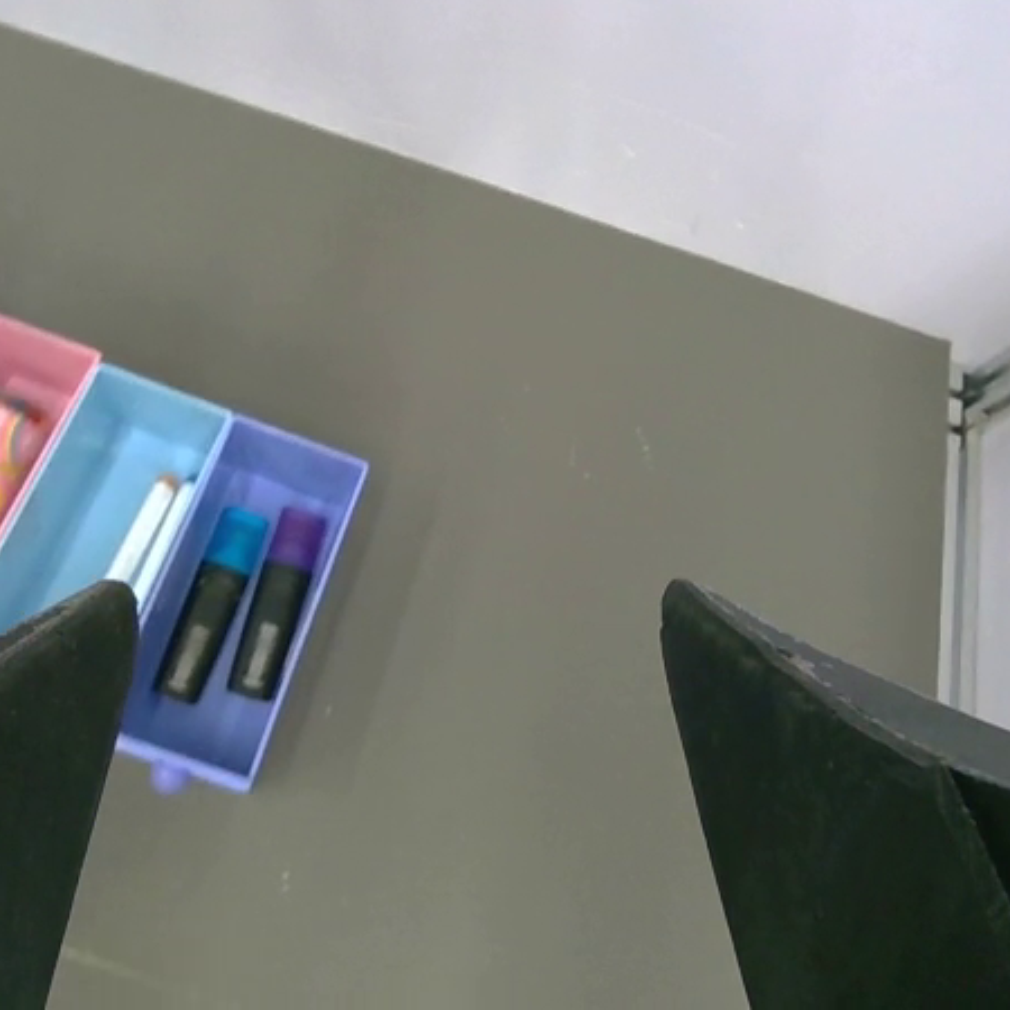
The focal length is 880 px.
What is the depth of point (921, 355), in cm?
62.3
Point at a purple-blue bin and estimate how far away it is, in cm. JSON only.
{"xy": [212, 739], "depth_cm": 45.3}
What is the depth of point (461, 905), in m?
0.448
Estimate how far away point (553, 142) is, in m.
0.573
